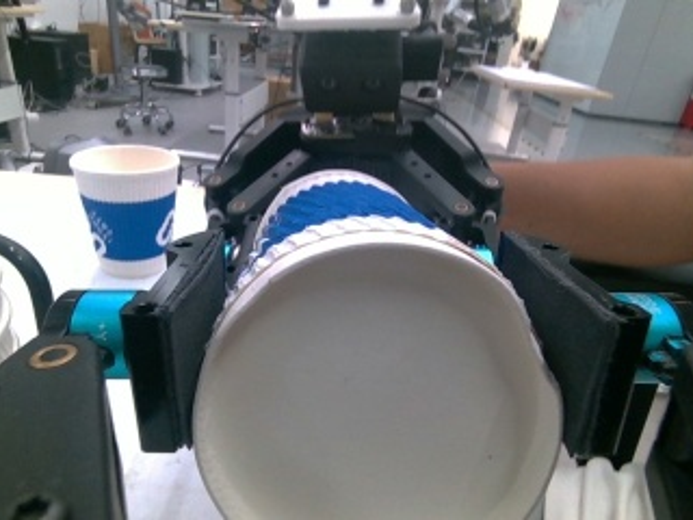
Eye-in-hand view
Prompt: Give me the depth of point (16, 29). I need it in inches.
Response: 124.5 inches

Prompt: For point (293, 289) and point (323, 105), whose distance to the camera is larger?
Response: point (323, 105)

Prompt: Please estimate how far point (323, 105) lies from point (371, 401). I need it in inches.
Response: 5.9 inches

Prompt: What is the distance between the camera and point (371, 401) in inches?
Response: 3.2 inches

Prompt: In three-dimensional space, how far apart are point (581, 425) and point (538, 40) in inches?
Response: 194.0 inches

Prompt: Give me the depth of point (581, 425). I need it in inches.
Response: 3.2 inches

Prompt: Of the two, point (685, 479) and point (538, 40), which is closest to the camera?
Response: point (685, 479)

